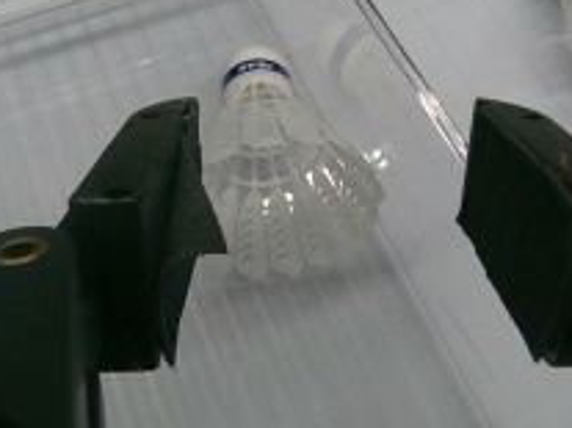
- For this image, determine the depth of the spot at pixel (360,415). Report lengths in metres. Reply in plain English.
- That's 0.189 m.
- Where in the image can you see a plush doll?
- I'd need a view that shows the plush doll, and this one doesn't.
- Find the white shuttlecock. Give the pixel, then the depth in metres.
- (286,178), 0.186 m
